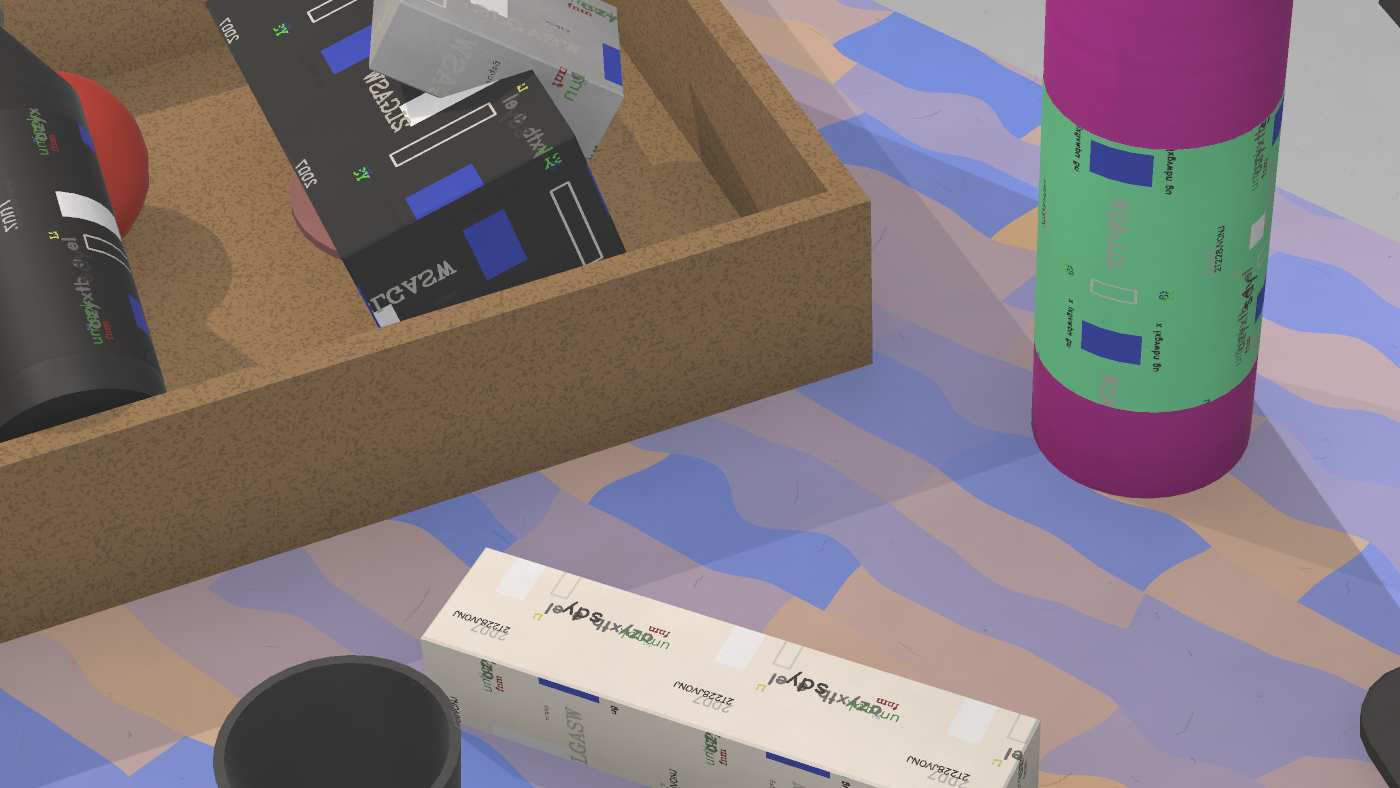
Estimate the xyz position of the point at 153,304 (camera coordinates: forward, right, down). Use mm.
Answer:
(1158, -203, -33)

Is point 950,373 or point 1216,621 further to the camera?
point 950,373

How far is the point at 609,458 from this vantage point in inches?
42.90

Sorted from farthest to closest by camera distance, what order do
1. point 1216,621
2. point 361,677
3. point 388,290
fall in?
point 388,290 → point 1216,621 → point 361,677

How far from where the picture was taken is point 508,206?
3.570 ft

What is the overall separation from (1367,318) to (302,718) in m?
0.44

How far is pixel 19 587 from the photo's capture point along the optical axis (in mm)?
1025

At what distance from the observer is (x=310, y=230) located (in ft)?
3.87

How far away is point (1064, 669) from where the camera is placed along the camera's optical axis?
1007 mm

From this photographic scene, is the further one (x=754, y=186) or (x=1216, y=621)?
(x=754, y=186)

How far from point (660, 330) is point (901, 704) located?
0.597 ft

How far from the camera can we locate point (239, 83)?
1.26 m

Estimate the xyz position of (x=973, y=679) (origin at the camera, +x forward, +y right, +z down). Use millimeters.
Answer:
(1005, 88, 92)

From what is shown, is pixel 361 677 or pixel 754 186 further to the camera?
pixel 754 186

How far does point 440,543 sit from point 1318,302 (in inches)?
13.04

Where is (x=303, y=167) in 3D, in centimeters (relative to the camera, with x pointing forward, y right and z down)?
(111.0, -14.1, -8.0)

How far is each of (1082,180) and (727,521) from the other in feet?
0.58

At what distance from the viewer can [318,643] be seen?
1.03 metres

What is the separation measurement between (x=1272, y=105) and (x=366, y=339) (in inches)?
11.88

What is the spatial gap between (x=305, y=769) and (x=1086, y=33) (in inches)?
12.62

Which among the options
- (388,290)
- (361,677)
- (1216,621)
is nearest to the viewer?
(361,677)

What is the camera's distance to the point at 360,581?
3.448ft

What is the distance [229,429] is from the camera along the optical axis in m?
1.02
